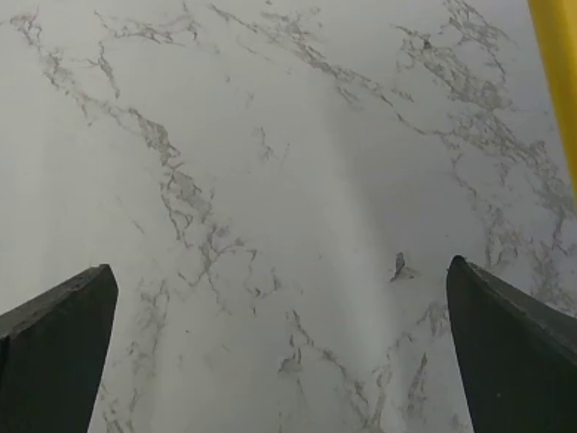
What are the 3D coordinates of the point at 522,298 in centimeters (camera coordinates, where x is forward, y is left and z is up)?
(11.6, -4.7, -1.6)

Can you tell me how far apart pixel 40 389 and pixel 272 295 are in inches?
5.12

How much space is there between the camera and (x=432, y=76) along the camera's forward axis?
0.994 ft

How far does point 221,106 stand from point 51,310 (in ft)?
0.587

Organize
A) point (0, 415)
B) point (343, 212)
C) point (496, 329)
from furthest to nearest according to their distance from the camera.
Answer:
point (343, 212) > point (496, 329) > point (0, 415)

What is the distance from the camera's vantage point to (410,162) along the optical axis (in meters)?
0.272

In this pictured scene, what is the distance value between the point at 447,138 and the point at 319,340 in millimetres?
123

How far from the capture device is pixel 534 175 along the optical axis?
0.277m

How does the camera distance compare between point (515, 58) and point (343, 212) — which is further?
point (515, 58)

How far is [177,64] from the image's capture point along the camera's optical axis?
11.20 inches

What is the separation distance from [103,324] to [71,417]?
0.025 meters

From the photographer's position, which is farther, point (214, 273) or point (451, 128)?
point (451, 128)

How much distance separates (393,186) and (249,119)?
0.074m

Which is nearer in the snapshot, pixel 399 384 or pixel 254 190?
pixel 399 384

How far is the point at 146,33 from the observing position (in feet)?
0.960

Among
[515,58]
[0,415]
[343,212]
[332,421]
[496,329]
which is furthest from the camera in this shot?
[515,58]

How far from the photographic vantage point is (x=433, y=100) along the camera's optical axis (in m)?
0.295

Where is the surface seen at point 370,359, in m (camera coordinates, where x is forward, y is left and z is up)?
(0.221, -0.031, -0.054)

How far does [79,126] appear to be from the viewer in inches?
10.18

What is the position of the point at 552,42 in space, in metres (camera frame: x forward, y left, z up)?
(0.086, -0.040, 0.026)

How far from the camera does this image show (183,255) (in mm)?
233

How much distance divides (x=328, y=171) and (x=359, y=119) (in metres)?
0.036

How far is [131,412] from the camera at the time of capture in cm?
20.0
